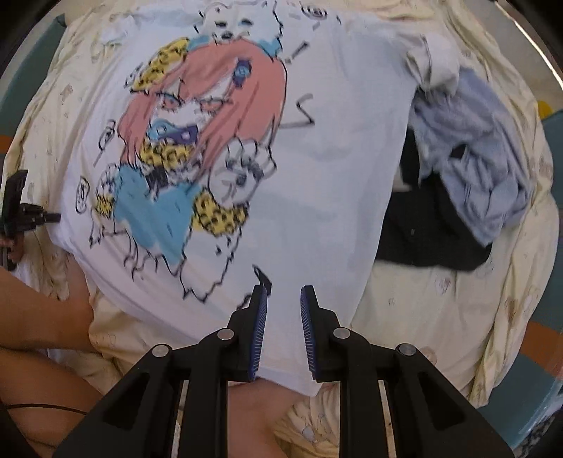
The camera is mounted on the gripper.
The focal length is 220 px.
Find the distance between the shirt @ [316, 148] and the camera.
roughly 22.6 centimeters

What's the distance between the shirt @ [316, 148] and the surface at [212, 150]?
roughly 12.4 centimeters

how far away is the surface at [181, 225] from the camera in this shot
roughly 25.0 centimeters

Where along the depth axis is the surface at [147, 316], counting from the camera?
roughly 25.4 centimeters

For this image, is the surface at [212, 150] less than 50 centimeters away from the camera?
yes

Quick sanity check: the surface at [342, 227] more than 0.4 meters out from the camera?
no

